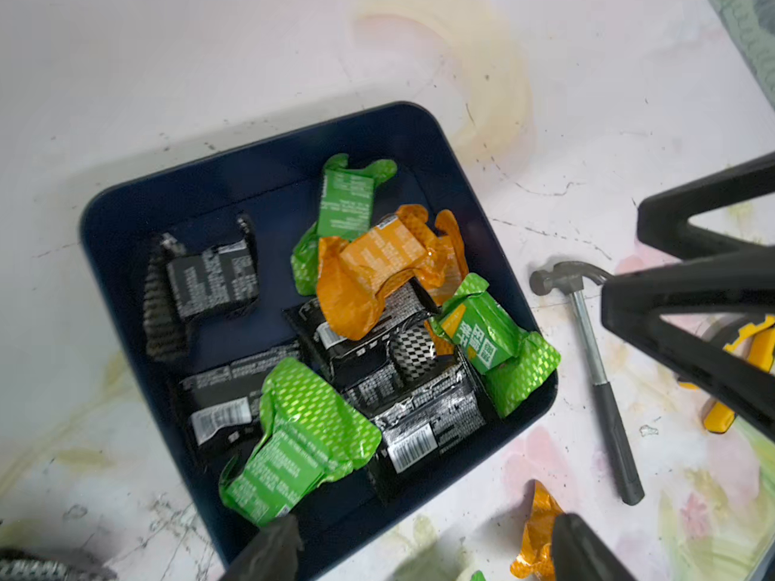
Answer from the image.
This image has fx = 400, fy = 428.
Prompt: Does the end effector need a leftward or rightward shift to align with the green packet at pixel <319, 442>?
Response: Left

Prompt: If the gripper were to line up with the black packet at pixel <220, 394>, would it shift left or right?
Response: Left

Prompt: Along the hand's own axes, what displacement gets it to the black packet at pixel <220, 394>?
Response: Left: 10.5 cm; down: 4.0 cm; forward: 10.4 cm

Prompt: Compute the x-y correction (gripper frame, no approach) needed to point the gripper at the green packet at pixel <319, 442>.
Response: Left: 5.5 cm; down: 6.5 cm

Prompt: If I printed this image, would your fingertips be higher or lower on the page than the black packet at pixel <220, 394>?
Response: Lower

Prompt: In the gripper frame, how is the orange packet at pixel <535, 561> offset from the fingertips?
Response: Right: 6.5 cm; down: 14.1 cm; forward: 8.6 cm

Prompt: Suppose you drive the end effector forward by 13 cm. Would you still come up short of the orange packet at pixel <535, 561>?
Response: No

